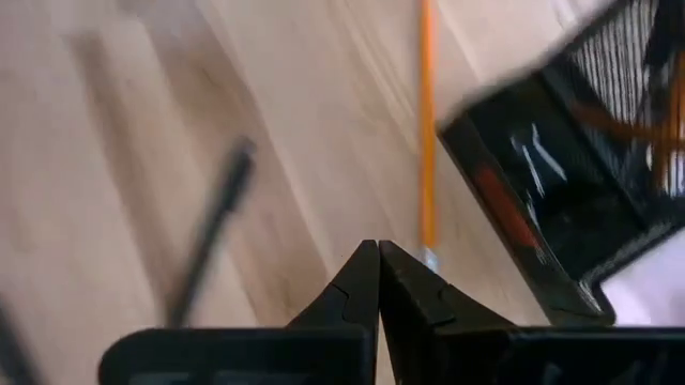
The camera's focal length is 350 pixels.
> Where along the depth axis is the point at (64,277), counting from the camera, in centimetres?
17.5 cm
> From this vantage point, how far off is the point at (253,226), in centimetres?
18.9 cm
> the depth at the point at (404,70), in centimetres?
21.5 cm
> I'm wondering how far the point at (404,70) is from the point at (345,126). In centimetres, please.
5.3 cm
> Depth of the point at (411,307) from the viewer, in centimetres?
6.8 cm
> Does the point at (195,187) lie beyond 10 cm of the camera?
yep
